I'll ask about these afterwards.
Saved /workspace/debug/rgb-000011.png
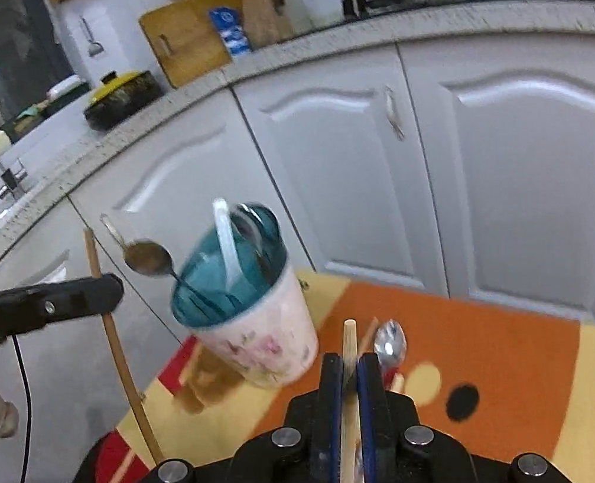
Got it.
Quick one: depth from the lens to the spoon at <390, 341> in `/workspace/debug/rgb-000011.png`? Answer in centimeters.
32 cm
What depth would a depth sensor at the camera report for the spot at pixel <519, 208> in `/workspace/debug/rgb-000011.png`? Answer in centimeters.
58 cm
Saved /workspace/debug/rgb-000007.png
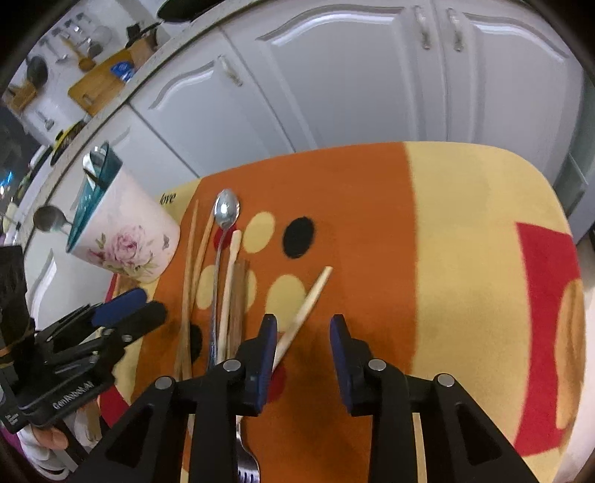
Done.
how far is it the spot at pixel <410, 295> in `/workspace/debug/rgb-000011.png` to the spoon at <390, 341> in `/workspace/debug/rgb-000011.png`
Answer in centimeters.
7 cm
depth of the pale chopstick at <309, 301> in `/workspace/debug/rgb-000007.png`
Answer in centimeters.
15 cm
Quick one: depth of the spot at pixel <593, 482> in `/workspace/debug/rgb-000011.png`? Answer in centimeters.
15 cm
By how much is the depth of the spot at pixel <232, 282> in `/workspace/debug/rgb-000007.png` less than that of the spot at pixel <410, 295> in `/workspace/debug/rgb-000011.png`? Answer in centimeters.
19 cm
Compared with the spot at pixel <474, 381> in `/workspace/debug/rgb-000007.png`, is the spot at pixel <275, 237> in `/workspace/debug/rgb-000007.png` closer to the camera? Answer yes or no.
No
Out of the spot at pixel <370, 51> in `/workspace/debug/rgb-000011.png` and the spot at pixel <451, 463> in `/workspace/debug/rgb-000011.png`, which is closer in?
The spot at pixel <451, 463> in `/workspace/debug/rgb-000011.png`
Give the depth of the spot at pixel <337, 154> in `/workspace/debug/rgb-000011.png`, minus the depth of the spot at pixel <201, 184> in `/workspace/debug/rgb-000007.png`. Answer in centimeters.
51 cm
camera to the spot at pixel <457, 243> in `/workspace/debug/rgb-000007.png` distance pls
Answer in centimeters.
13 cm
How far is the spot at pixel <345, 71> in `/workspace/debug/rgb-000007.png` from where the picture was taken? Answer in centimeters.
36 cm
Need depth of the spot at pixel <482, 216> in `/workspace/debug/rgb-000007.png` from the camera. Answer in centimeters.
12 cm
